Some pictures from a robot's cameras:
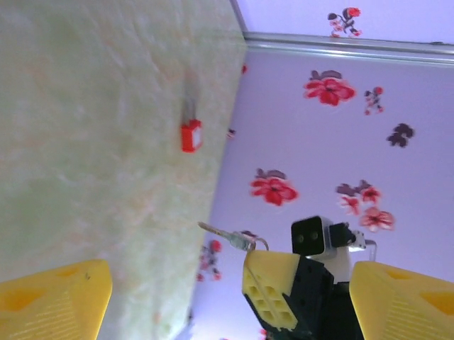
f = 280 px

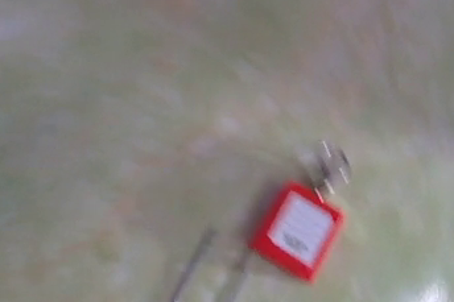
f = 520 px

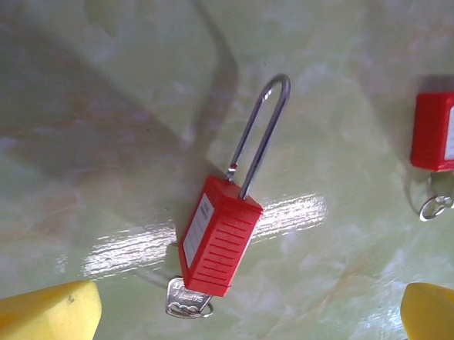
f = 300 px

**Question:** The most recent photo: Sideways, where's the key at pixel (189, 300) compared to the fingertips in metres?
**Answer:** 0.036 m left.

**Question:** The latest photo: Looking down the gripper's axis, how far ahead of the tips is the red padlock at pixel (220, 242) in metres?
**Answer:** 0.033 m.

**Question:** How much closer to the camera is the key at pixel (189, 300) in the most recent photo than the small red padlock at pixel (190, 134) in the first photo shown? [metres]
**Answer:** 0.271 m.

